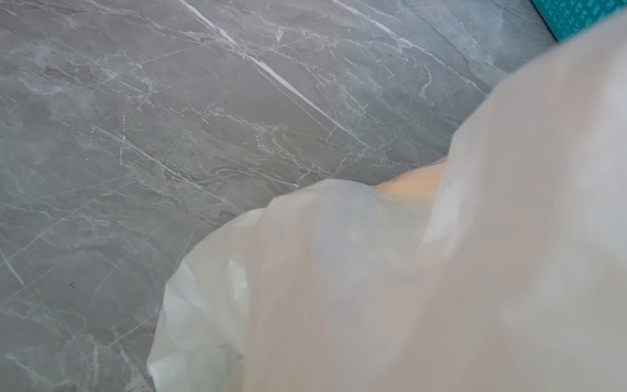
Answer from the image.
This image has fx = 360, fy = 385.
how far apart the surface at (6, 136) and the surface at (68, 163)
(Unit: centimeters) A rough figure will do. 5
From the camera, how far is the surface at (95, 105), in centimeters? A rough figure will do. 30
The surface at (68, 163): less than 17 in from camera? yes
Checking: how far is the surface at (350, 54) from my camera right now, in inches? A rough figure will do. 14
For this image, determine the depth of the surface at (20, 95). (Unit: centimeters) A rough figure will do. 30
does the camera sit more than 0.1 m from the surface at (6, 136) yes
